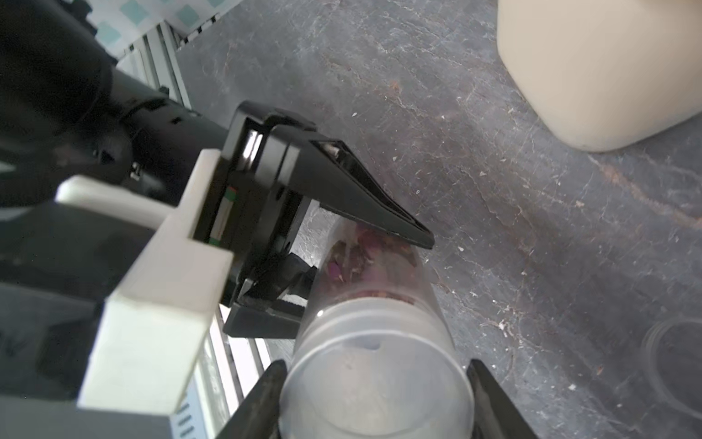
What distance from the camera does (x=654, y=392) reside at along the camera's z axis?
21.6 centimetres

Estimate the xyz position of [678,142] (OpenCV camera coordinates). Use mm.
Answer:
(296, -65, 249)

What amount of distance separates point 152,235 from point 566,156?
1.086 feet

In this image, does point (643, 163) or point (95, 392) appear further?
point (643, 163)

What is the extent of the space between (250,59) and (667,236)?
0.531 meters

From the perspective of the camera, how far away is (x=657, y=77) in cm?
16.8

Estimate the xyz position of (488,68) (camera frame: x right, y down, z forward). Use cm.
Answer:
(15.7, -16.0, 33.1)

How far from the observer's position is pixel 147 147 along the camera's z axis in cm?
15.3

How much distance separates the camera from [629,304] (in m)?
0.234

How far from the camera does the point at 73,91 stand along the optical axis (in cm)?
12.9

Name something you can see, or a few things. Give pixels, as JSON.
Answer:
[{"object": "moldy dried flower tea", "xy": [359, 256]}]

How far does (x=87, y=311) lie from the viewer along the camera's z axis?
0.066 metres

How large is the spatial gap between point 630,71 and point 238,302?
0.257 m

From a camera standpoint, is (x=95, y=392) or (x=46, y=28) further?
(x=46, y=28)

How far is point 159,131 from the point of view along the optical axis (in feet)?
0.505

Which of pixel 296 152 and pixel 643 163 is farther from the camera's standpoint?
pixel 643 163

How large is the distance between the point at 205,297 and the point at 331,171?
0.071 m

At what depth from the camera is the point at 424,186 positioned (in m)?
0.321
